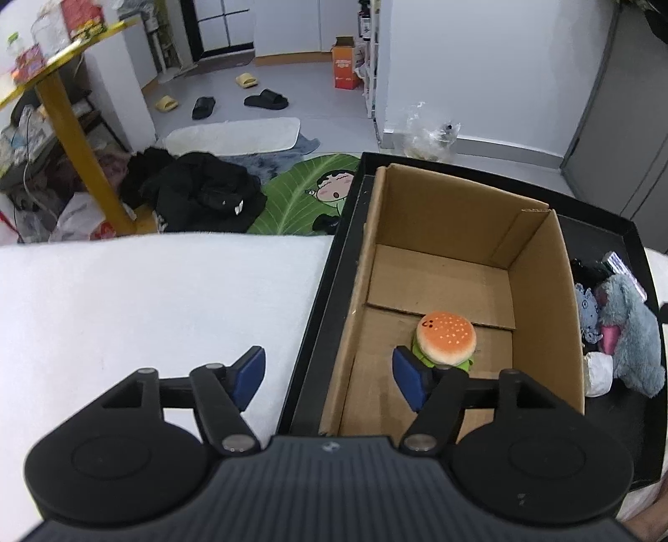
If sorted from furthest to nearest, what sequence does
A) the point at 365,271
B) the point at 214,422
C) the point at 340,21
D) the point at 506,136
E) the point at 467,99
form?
the point at 340,21 → the point at 506,136 → the point at 467,99 → the point at 365,271 → the point at 214,422

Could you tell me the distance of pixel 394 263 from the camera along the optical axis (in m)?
0.276

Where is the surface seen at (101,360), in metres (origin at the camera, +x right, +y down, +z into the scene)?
(-0.228, 0.083, 0.240)

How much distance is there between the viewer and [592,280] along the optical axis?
0.795ft

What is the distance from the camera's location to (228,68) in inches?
72.76

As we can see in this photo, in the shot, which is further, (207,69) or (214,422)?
(207,69)

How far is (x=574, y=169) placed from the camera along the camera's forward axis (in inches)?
39.97

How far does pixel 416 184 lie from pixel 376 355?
135mm

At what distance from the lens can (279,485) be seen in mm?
47

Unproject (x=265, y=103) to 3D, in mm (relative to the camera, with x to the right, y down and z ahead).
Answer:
(-320, -871, 1349)

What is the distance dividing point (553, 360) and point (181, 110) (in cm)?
196.7

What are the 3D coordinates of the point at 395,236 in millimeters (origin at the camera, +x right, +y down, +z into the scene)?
(60, -38, 276)

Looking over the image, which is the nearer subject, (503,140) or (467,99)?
(467,99)

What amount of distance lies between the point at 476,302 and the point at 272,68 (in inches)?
84.51

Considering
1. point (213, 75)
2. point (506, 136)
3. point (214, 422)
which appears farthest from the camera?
point (213, 75)

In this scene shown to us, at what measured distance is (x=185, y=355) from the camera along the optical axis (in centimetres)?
24.7

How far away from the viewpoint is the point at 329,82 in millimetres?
1541

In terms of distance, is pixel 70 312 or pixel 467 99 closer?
pixel 70 312

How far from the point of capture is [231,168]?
852 millimetres

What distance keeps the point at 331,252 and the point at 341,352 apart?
0.130 meters

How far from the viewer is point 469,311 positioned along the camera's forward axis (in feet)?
0.812

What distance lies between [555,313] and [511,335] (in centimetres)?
6.7

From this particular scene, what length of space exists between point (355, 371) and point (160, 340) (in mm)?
180
